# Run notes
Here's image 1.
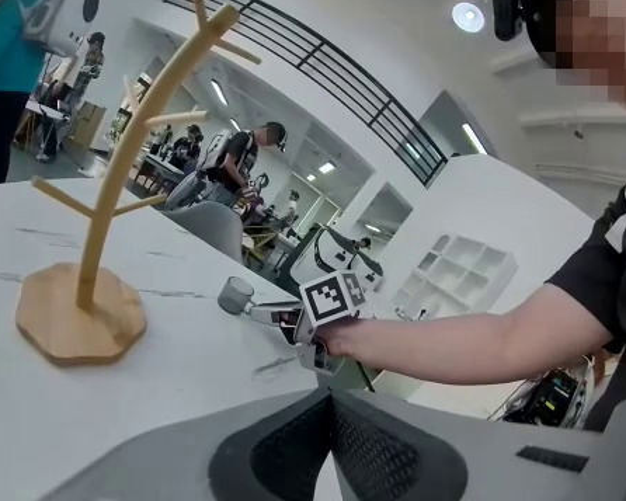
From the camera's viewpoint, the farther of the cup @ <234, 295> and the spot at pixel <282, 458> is the cup @ <234, 295>.
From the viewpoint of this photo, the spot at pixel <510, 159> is 356 cm away.
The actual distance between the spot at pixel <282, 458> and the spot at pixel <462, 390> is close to 209 cm.
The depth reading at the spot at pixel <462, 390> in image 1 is 130 cm.
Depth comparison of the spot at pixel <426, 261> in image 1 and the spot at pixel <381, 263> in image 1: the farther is the spot at pixel <381, 263> in image 1.
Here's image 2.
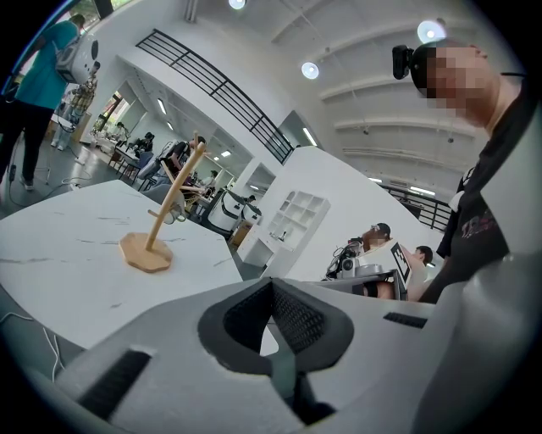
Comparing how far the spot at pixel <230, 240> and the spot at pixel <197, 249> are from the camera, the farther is the spot at pixel <230, 240>.
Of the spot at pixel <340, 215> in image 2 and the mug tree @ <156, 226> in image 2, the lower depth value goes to the mug tree @ <156, 226> in image 2.
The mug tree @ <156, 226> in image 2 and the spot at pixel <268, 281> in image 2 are 35 cm apart.
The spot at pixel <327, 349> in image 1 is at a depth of 30 cm.
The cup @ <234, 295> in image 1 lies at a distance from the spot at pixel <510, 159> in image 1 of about 592 cm.
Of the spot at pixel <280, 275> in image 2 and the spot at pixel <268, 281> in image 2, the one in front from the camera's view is the spot at pixel <268, 281> in image 2.
